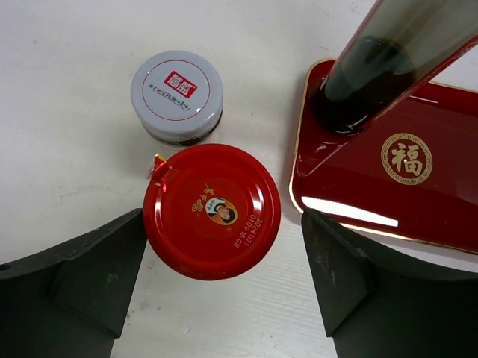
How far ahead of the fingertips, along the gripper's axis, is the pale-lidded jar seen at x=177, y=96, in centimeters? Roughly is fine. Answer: 8cm.
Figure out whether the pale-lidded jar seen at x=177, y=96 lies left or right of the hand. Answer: Left.
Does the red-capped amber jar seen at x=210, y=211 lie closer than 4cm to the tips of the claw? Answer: Yes.
